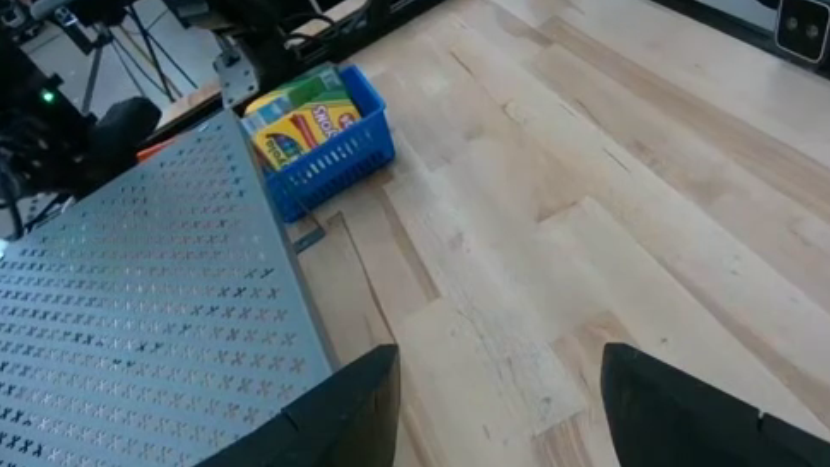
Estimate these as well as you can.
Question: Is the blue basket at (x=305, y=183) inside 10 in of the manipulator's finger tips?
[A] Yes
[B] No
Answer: B

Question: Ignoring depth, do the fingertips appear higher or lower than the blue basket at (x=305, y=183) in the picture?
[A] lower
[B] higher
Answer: A

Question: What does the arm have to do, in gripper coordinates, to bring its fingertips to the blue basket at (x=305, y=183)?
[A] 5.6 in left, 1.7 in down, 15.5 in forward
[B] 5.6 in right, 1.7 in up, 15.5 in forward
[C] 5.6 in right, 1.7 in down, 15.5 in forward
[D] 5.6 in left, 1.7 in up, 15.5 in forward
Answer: A

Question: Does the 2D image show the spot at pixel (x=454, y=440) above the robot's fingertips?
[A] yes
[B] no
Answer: B

